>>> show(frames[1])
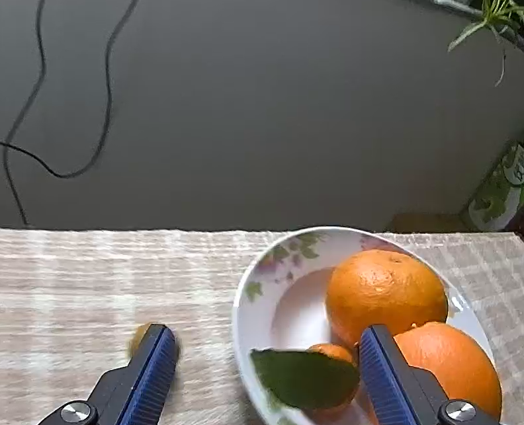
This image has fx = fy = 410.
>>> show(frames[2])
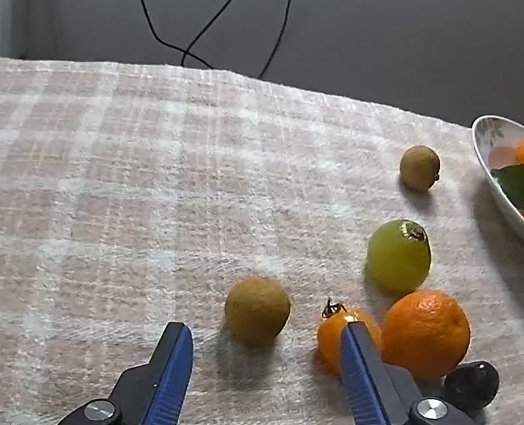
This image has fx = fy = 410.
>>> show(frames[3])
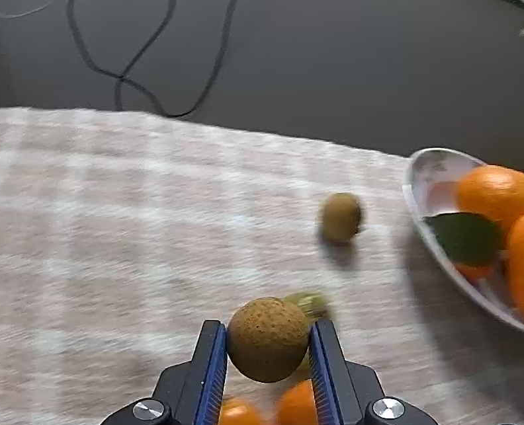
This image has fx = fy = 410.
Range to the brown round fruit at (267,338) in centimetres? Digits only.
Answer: 11.0
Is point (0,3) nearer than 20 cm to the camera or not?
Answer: Nope.
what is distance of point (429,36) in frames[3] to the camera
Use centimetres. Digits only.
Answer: 56.3
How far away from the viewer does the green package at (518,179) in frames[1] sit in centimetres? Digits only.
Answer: 77.1
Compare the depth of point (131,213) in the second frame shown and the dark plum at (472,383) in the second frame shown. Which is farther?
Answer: point (131,213) in the second frame shown
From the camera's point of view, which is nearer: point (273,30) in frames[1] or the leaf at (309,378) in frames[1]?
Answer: leaf at (309,378) in frames[1]
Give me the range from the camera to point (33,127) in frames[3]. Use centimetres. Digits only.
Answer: 23.2
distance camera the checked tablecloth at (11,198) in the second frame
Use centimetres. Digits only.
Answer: 17.1
